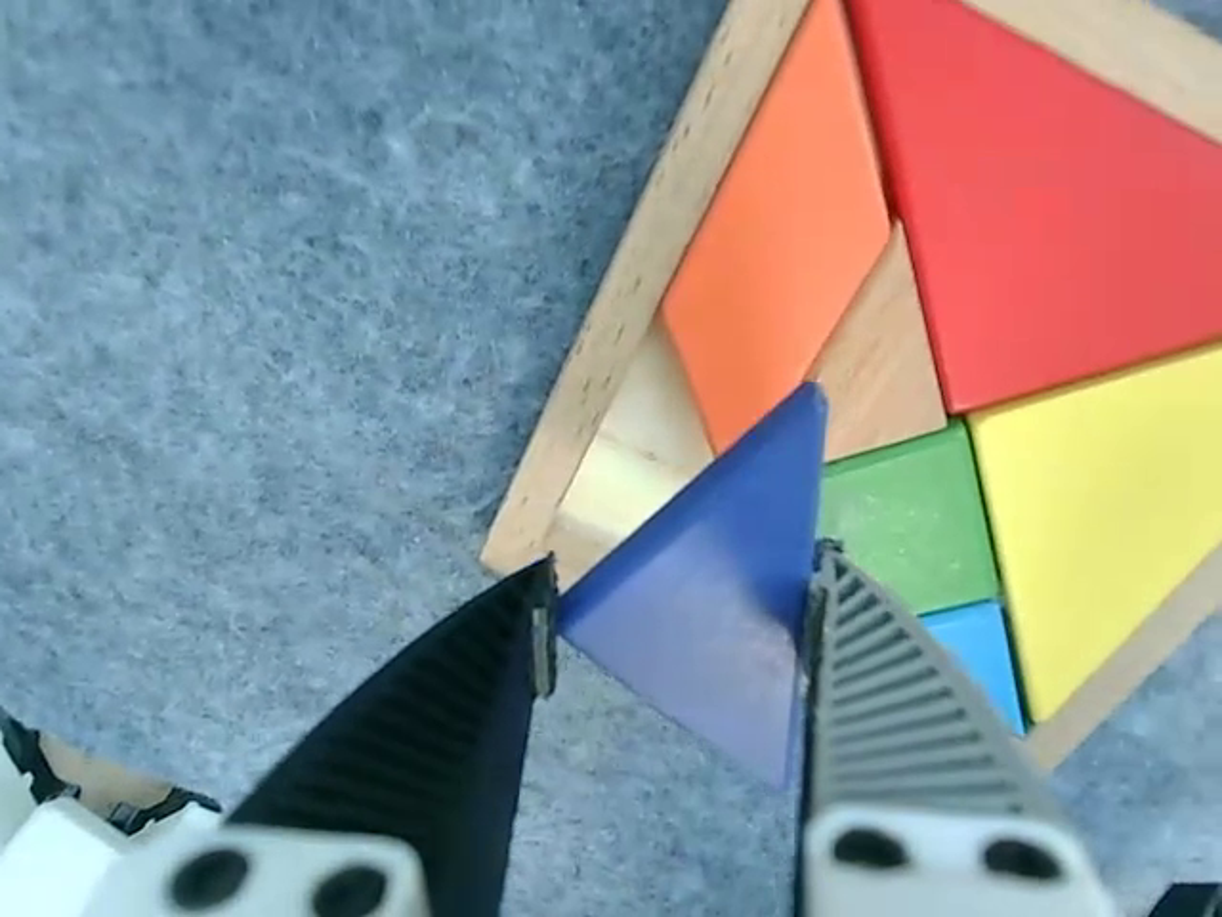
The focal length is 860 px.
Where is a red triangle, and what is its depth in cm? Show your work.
Location: (1051, 191)
Edges: (896, 209), (1189, 129)
Span in the image = √((1189 − 896)² + (209 − 129)²) = 304 px
True span ≈ 4.1 cm
Depth = focal length × true span / span in the image = 860 × 4.1 / 304 = 11.6 cm
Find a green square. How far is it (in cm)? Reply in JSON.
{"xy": [898, 526], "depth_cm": 14.8}
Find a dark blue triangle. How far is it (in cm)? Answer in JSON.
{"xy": [716, 516], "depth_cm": 11.7}
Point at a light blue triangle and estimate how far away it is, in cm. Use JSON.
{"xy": [984, 650], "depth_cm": 15.9}
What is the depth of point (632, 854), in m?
0.202
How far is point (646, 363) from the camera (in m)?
0.140
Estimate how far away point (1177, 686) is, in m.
0.172
